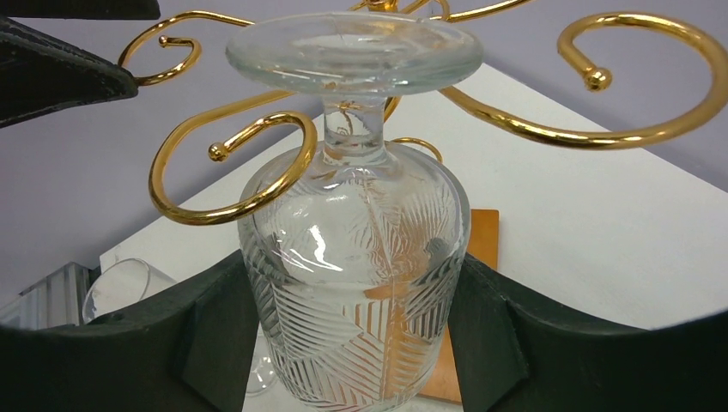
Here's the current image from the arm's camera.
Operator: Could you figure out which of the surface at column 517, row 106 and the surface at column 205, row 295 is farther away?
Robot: the surface at column 517, row 106
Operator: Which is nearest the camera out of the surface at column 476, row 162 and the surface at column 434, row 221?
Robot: the surface at column 434, row 221
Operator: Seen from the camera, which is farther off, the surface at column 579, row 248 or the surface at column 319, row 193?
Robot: the surface at column 579, row 248
